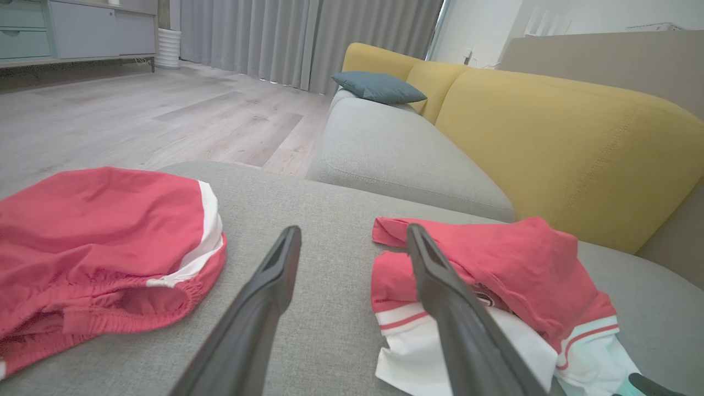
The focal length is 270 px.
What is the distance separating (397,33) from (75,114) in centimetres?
320.8

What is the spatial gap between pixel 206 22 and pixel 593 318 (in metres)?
4.26

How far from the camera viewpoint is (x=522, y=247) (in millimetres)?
218

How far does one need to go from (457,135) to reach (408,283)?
122.9 centimetres

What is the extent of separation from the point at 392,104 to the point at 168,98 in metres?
1.58

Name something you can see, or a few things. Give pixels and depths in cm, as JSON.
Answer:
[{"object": "low cabinet", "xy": [72, 29], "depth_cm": 154.7}, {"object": "mustard-yellow backrest", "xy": [555, 148], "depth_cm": 67.5}, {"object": "blue throw pillow", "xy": [378, 87], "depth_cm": 160.7}, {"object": "sofa", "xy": [396, 159], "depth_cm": 71.6}]

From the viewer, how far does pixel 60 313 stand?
172 millimetres

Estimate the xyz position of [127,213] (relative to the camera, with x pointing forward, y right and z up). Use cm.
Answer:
(24.5, -21.0, -0.3)

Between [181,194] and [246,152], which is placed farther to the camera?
[246,152]

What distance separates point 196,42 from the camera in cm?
325.5

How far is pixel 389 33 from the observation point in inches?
126.81

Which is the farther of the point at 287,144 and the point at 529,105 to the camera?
the point at 287,144

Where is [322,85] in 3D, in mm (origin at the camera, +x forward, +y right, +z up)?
(3508, -388, 1641)

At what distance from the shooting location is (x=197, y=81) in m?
2.52

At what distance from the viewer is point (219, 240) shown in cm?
26.5

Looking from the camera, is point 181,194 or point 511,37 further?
point 511,37

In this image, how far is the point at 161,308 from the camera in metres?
0.20

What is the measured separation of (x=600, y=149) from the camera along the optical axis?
573mm
